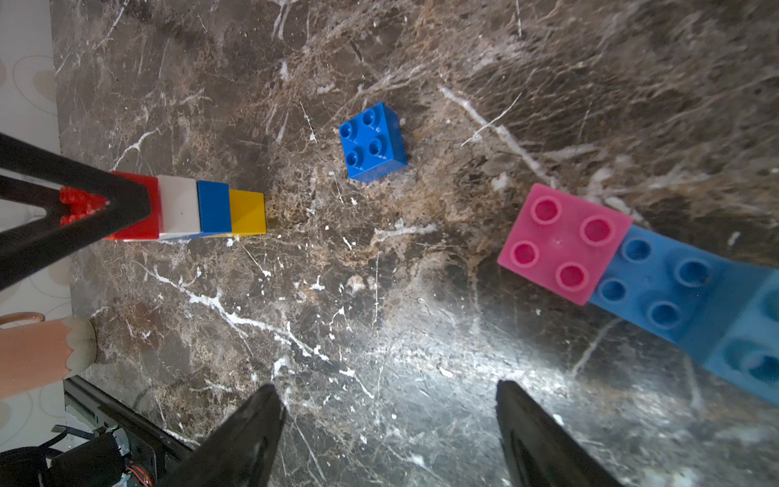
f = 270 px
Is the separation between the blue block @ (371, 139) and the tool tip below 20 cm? yes
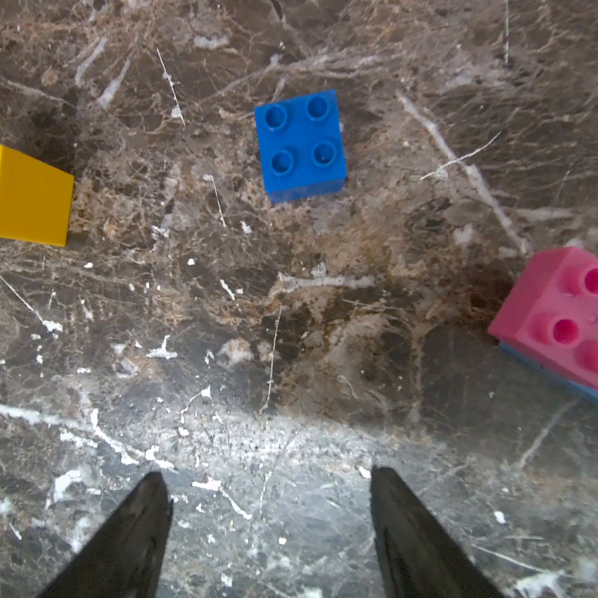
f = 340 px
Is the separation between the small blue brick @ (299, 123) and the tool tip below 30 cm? yes
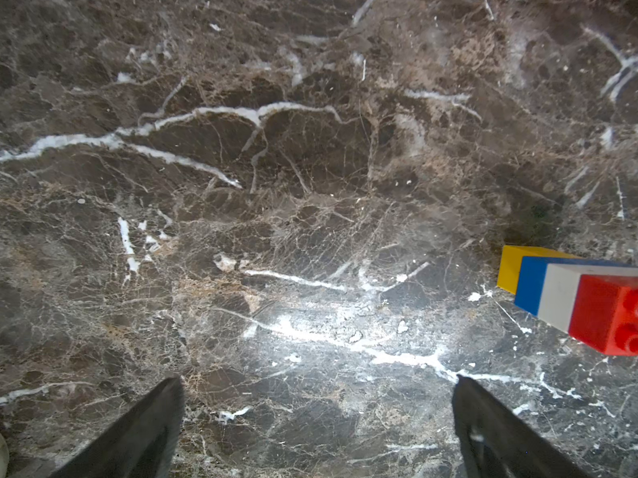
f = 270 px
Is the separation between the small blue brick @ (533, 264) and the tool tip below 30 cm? yes
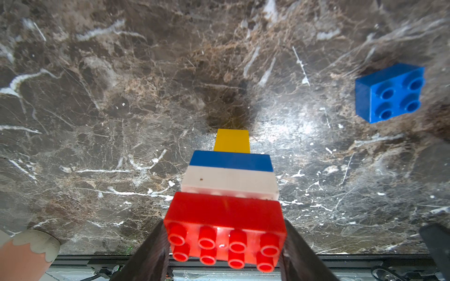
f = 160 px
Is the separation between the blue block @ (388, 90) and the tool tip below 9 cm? no
